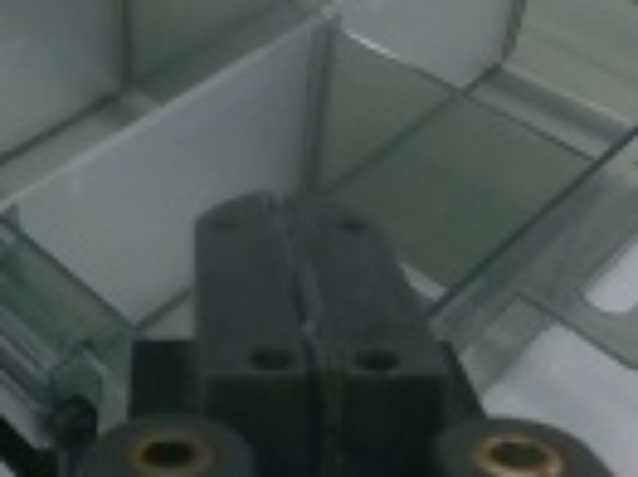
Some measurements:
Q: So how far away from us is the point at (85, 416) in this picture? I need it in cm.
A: 12.1 cm
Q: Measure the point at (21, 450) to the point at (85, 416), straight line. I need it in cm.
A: 2.1 cm
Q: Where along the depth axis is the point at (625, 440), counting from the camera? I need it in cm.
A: 16.3 cm
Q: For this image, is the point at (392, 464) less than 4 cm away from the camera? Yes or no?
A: no
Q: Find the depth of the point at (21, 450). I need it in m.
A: 0.137 m
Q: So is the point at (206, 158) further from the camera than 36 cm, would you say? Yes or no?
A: no
